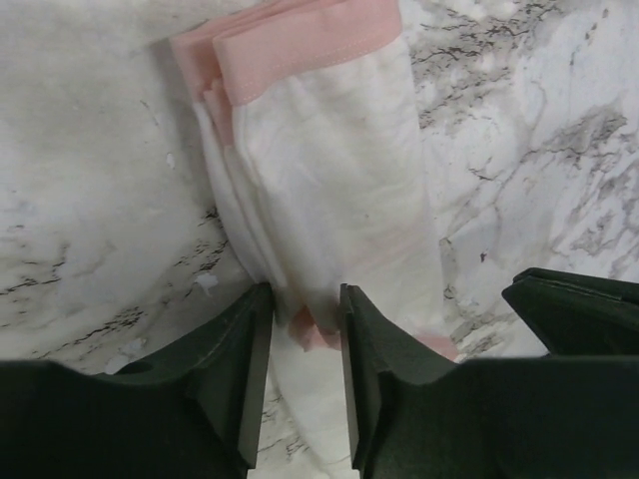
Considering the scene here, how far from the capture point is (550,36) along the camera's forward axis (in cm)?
20.3

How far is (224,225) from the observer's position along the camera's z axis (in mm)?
132

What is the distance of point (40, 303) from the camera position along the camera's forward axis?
0.362 feet

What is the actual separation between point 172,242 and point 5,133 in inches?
1.99

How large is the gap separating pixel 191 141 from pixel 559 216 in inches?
10.47

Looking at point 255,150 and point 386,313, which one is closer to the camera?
point 255,150

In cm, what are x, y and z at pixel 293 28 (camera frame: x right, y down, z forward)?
(-0.8, -5.8, 10.4)

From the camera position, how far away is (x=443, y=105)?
17.5cm

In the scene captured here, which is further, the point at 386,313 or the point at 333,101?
the point at 386,313

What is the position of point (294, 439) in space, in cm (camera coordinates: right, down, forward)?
(-1.4, 9.8, 19.6)

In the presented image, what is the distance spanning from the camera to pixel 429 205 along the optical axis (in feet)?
0.574

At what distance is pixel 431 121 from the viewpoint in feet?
0.572

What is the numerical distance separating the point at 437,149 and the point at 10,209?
162 millimetres

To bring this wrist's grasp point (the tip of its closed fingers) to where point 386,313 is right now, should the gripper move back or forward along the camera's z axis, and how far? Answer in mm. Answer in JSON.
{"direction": "forward", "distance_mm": 38}

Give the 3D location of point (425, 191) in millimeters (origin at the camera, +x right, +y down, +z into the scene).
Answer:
(44, -23, 167)

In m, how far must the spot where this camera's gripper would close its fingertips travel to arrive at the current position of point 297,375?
0.048

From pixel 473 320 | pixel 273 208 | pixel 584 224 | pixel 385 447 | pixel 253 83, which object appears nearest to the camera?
pixel 385 447

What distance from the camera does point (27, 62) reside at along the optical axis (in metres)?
0.092

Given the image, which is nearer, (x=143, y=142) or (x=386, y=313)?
(x=143, y=142)

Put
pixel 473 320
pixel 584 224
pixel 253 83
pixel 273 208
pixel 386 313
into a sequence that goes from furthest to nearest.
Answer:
pixel 584 224
pixel 473 320
pixel 386 313
pixel 273 208
pixel 253 83

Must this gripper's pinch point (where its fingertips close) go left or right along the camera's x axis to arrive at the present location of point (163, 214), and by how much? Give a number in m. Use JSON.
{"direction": "left", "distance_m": 0.043}

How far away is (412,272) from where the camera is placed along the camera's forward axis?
0.604 feet

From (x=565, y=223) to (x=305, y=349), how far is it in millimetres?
237

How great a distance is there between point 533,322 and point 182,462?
5.87 inches

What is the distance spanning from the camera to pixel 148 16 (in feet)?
0.334

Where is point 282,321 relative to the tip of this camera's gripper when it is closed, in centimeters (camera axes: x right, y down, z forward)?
(-1.0, 1.2, 0.8)

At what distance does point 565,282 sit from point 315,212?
106 mm
